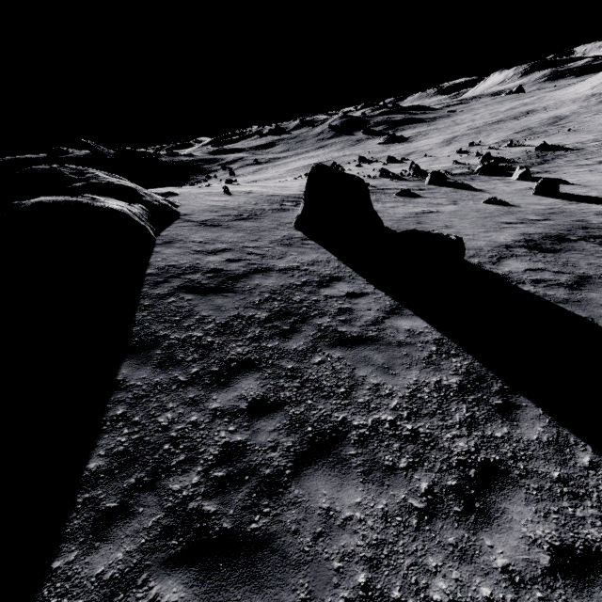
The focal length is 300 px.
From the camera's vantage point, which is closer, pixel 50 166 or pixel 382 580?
pixel 382 580

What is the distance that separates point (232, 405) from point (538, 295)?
8114 mm

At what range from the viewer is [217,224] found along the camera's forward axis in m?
13.2

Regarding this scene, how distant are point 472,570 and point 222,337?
5.26 meters

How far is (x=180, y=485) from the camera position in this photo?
158 inches

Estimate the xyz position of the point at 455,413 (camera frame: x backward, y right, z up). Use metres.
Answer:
(-4.85, 2.49, -1.81)

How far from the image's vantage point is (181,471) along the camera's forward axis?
13.7 ft

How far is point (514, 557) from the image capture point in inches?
130

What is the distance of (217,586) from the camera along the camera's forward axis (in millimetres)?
3191

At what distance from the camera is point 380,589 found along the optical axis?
10.3 feet

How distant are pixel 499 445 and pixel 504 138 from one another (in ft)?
217

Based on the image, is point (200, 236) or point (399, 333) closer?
point (399, 333)

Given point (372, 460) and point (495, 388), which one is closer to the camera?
point (372, 460)

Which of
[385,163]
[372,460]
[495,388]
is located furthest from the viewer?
[385,163]

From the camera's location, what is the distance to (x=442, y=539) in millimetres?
3457

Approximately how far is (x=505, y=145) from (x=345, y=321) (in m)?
54.3

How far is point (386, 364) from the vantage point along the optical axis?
5816 mm

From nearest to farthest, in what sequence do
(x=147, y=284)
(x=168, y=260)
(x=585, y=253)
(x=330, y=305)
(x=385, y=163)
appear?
1. (x=330, y=305)
2. (x=147, y=284)
3. (x=168, y=260)
4. (x=585, y=253)
5. (x=385, y=163)

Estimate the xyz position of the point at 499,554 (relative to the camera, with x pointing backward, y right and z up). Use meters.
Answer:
(-3.32, 2.20, -2.80)

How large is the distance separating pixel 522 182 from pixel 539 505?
98.5 feet

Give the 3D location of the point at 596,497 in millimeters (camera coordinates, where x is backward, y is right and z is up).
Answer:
(-3770, 3705, -2456)

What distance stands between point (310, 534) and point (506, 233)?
13495mm

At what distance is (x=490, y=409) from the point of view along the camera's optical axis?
4887mm
